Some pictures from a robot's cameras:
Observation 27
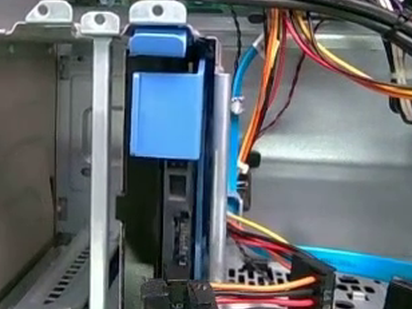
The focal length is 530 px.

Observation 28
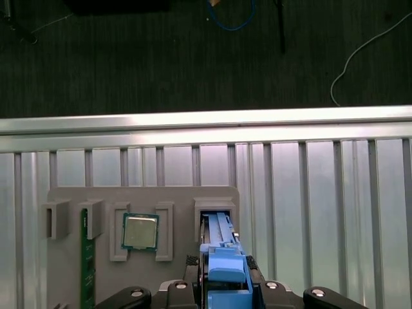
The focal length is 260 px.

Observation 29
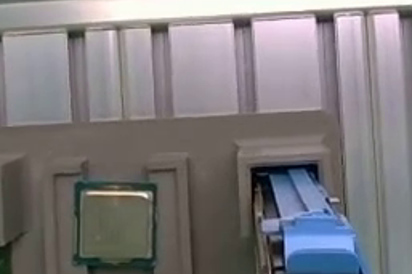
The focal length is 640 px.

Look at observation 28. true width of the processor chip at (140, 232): 4 cm
